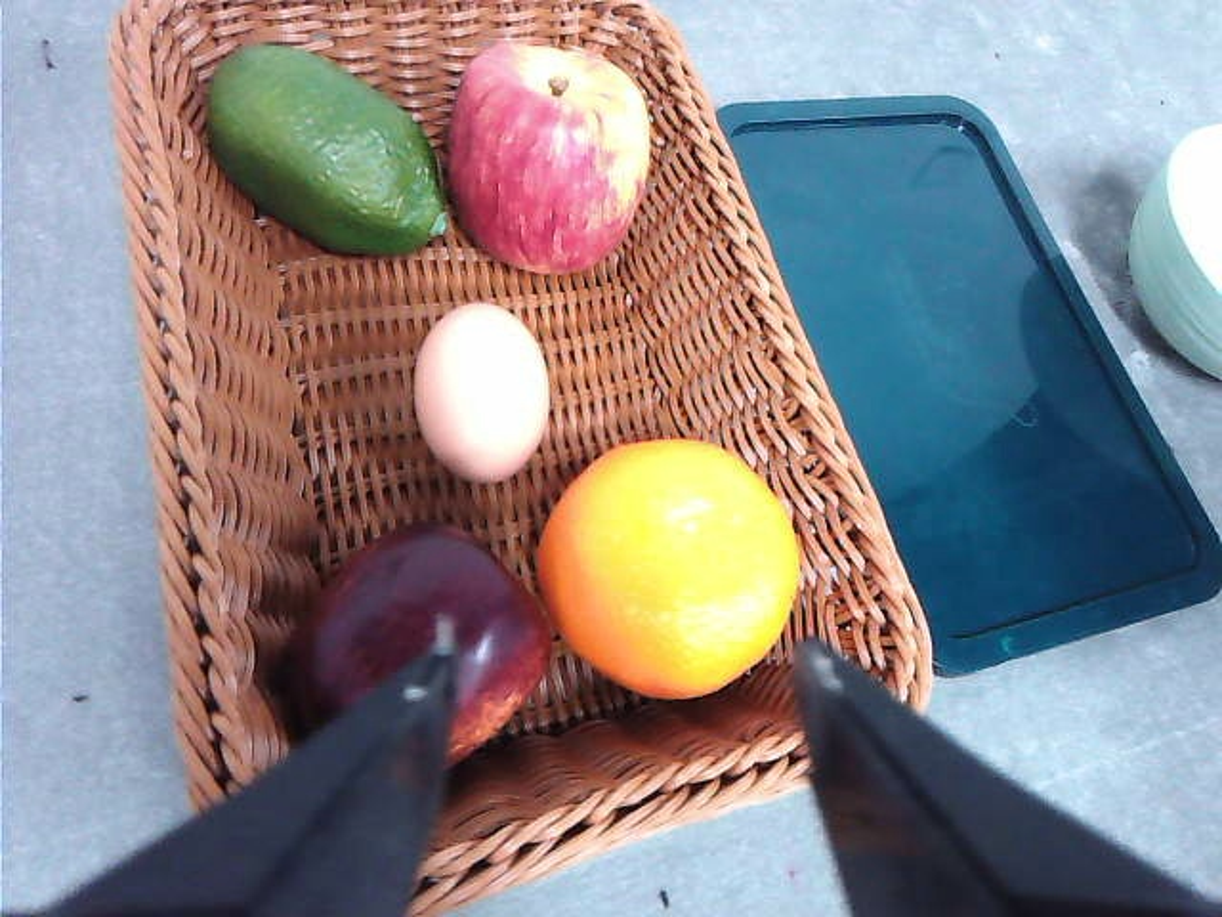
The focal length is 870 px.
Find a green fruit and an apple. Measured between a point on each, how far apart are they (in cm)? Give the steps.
Green fruit: pixel (329, 157), depth ≈ 27.9 cm
Apple: pixel (548, 123), depth ≈ 27.8 cm
Difference across the image ≈ 7.1 cm
Depth difference = 27.9 − 27.8 = 0.1 cm
Total distance = √(difference across the image² + depth difference²) = √(7.1² + 0.1²) = 7.1 cm
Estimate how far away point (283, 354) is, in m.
0.295
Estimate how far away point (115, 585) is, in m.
0.267
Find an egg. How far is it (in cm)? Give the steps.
Position in the image: (482, 396)
Edge pixels: (481, 302), (481, 482)
Size in pixels = 482 − 302 = 180 px
True size ≈ 5.9 cm
Depth = focal length × true size ÷ size in pixels = 870 × 5.9 ÷ 180 = 28.5 cm
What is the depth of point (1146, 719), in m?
0.337
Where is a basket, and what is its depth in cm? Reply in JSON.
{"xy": [277, 342], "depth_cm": 29.4}
